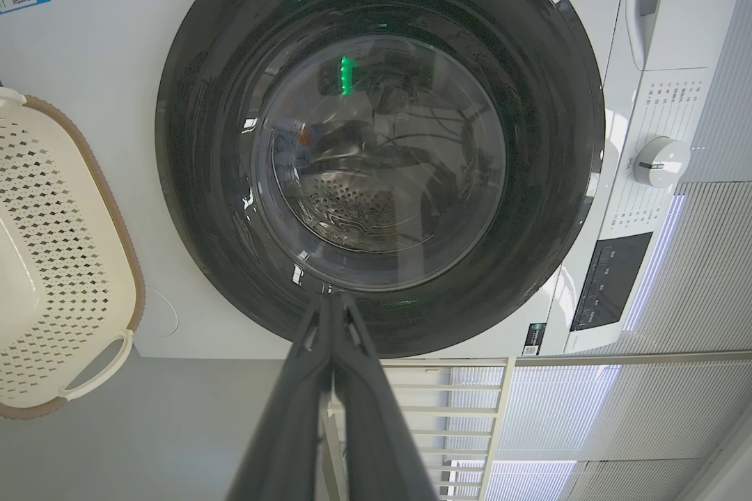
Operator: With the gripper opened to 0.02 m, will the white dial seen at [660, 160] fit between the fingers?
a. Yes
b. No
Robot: b. No
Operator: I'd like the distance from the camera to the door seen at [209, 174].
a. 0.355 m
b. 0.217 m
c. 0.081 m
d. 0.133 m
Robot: a. 0.355 m
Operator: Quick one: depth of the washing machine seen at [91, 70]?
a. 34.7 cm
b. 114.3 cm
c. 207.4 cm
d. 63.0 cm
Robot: a. 34.7 cm
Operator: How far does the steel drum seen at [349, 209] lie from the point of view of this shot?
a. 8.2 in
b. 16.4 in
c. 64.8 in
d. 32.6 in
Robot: b. 16.4 in
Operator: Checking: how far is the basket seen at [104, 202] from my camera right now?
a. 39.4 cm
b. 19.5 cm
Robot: a. 39.4 cm
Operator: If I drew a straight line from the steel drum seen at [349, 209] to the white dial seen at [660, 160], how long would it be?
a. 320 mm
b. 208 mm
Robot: a. 320 mm
